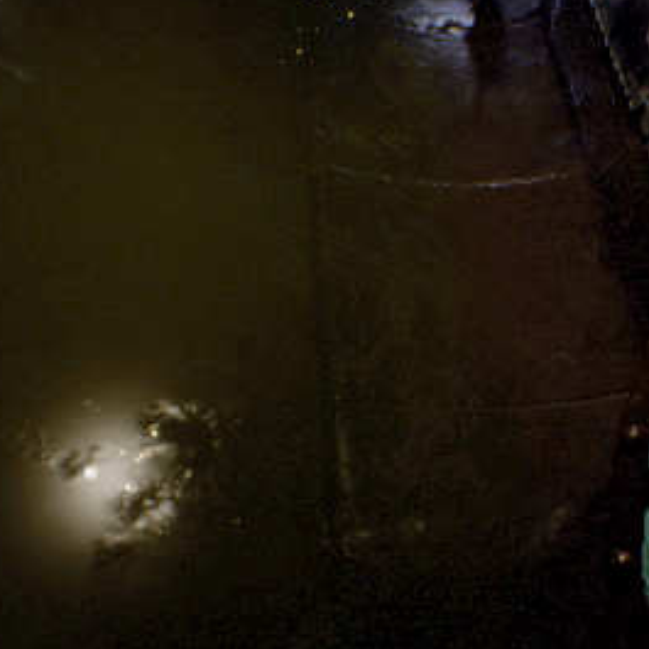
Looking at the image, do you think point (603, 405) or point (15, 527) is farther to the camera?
point (603, 405)

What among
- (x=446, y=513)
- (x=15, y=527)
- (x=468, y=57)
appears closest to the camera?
(x=15, y=527)

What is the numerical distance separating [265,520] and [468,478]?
754 millimetres

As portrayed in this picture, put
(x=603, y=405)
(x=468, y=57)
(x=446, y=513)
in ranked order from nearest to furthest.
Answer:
(x=446, y=513) < (x=603, y=405) < (x=468, y=57)

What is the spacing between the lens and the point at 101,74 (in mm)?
3734

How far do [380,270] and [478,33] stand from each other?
1.89 meters

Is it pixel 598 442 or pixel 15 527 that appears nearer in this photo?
pixel 15 527

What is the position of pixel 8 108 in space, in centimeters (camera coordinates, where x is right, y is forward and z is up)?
(-120, 346, 85)

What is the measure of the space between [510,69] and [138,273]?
2342 millimetres

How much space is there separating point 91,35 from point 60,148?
0.74 meters

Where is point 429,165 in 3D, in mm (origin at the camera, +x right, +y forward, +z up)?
(539, 3846, 775)

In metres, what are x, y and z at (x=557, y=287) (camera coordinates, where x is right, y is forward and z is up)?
(1.06, 3.40, 0.16)

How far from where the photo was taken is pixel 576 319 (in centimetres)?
329

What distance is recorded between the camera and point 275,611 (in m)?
2.58

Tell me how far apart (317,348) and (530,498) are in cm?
104

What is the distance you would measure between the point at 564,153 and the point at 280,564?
244cm

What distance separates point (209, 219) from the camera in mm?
3452

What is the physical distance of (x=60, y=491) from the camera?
8.62 feet

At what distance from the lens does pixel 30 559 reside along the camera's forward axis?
8.15ft

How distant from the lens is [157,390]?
2.92 m

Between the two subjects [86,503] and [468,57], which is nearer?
[86,503]

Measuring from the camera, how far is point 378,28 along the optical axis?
4.41 metres

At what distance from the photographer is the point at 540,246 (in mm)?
3549
